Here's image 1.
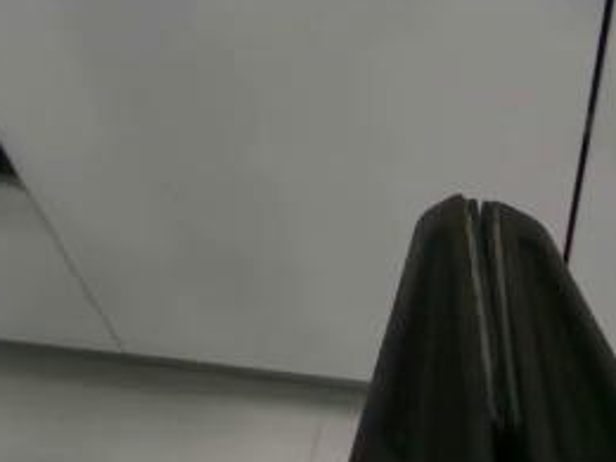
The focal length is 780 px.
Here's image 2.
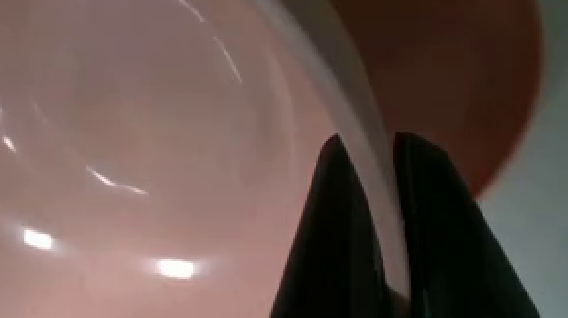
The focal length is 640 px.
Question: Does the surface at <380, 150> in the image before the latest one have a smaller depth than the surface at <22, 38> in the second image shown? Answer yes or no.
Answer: No.

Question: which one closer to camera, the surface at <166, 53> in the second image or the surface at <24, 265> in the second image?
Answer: The surface at <166, 53> in the second image.

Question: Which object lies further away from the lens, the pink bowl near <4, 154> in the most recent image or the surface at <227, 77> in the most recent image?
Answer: The pink bowl near <4, 154> in the most recent image.

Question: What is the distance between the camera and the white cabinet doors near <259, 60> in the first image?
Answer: About 47.1 cm.

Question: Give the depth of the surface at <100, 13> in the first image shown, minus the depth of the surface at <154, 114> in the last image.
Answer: 29.8 cm.

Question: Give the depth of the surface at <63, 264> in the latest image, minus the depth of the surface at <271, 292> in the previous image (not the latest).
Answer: -47.4 cm.

